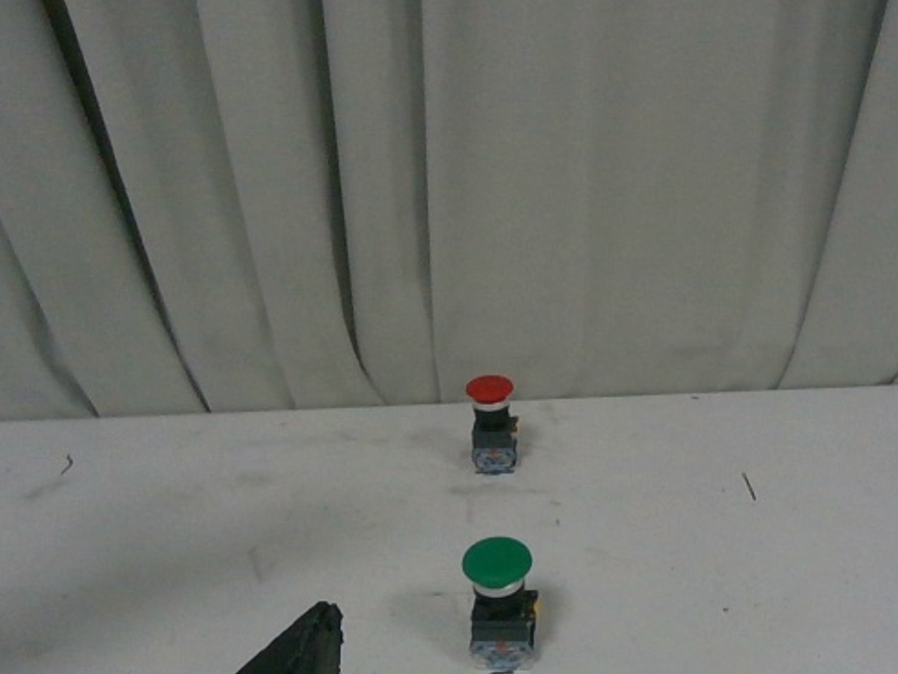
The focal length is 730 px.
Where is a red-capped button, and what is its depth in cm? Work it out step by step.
Location: (487, 388)
Opposite edges: (467, 389), (512, 389)
Apparent span = 512 - 467 = 45 px
Actual span ~ 3.6 cm
Distance from the camera = focal length * actual span / apparent span = 730 * 3.6 / 45 = 58.4 cm
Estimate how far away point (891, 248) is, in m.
0.62
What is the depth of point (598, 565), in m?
0.51
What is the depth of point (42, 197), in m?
0.57
